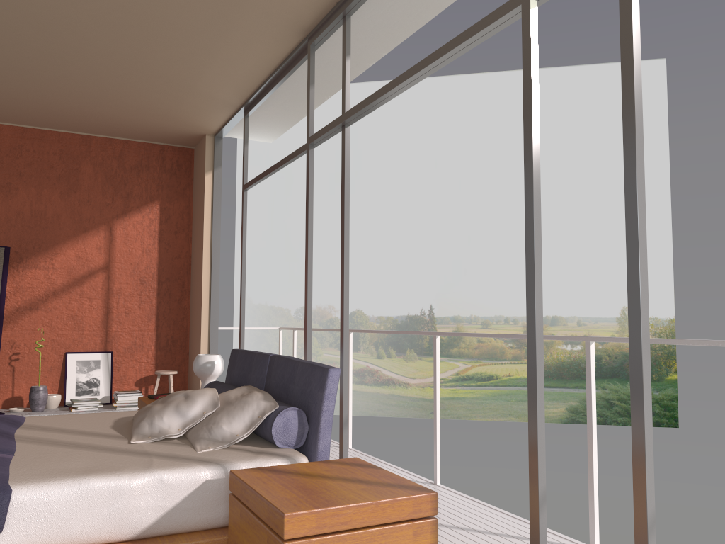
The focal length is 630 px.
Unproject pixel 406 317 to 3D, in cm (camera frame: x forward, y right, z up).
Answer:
(2318, 163, -169)

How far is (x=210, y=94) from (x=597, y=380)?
19.3 meters

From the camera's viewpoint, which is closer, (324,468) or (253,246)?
(324,468)

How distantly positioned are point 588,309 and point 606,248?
2192 mm

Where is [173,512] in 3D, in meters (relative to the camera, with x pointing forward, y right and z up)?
(2.45, -0.74, -0.94)

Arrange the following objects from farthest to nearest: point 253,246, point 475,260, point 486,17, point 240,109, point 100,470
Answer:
point 253,246 > point 475,260 > point 240,109 > point 486,17 > point 100,470

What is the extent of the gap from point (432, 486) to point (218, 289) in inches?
137

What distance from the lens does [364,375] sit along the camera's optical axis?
23360 millimetres

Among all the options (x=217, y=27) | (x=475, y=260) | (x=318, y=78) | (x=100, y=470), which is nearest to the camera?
(x=100, y=470)

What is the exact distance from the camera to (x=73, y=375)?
649 cm

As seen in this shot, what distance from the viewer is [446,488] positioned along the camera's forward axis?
4.06 m

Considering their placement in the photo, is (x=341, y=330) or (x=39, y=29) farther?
(x=39, y=29)

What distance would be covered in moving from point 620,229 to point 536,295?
21.3 meters

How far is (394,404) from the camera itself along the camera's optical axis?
906 inches

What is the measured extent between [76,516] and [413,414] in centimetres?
2119

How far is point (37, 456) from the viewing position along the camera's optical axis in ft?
8.81

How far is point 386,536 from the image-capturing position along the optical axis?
6.79 ft

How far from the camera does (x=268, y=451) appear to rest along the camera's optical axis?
2.80 m

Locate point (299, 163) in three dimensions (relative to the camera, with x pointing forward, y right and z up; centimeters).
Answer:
(2456, -248, 422)

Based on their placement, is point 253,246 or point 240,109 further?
point 253,246

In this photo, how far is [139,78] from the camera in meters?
5.23

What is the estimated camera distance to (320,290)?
944 inches

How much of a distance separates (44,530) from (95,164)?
5280mm
